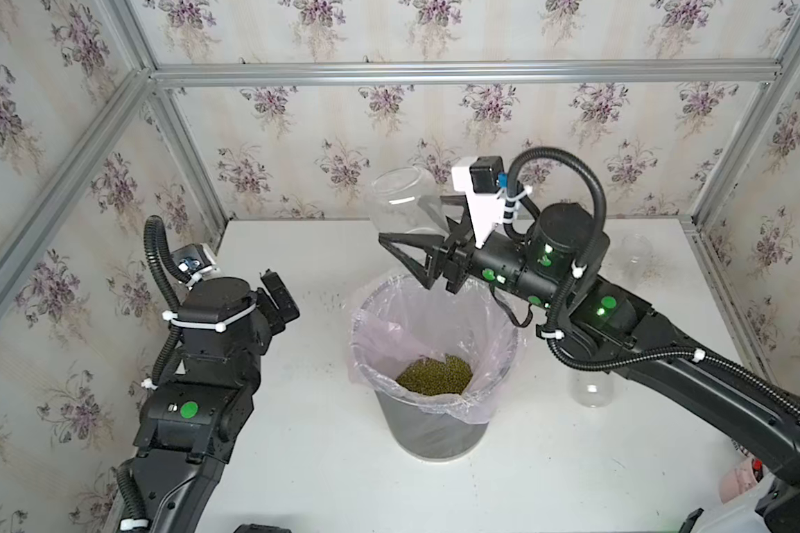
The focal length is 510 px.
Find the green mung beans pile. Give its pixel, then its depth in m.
(447, 374), 0.925 m
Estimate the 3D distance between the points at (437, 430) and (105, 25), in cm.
86.8
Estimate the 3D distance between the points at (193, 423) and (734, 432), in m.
0.49
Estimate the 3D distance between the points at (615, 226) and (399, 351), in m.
0.69
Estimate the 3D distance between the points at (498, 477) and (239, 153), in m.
0.86
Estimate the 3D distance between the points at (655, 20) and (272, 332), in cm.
85.7
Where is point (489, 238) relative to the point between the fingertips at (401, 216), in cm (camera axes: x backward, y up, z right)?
4.4, -2.8, 10.0
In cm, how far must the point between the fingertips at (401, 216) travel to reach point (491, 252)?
12.2
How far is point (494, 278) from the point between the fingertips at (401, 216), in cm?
13.5
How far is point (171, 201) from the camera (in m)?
1.07
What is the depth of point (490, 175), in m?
0.50
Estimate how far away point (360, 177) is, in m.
1.18
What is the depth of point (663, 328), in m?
0.50
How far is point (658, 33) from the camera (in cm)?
95.5
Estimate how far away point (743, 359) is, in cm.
101.0
